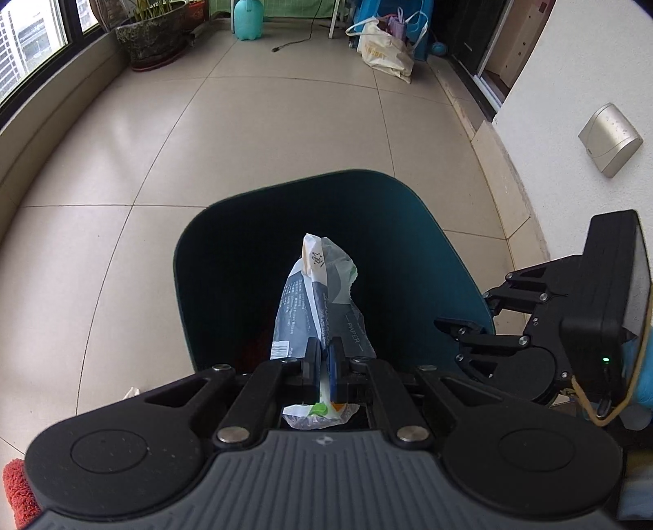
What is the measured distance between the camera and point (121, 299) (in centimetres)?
47.5

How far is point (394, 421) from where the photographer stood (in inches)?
2.47

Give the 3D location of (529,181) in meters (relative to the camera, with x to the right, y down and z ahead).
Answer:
(0.487, -0.216, 0.573)

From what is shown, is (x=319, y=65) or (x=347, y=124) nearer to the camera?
(x=347, y=124)

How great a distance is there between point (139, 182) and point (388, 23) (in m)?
1.006

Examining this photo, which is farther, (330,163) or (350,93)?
(350,93)

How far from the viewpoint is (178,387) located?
79 millimetres

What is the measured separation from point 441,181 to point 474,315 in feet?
1.881

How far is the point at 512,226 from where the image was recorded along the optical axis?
2.034 feet

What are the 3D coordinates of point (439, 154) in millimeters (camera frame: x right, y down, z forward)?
(326, -333, 764)

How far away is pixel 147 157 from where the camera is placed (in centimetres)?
64.3

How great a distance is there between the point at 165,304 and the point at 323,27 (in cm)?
149.3

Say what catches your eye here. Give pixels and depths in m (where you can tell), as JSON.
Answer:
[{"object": "beige tiles", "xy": [245, 143], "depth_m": 0.690}, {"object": "cream tote bag", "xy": [385, 51], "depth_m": 0.879}, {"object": "potted plant", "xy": [152, 38], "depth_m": 0.758}, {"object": "crumpled plastic wrapper", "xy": [318, 294]}, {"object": "turquoise spray bottle", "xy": [247, 18], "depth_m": 0.928}]

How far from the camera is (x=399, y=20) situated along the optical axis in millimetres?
784

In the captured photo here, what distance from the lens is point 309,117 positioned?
767 millimetres

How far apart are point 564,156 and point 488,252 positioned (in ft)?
0.947

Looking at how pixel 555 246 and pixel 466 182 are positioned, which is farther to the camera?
pixel 466 182

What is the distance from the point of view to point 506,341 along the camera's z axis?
0.585 feet
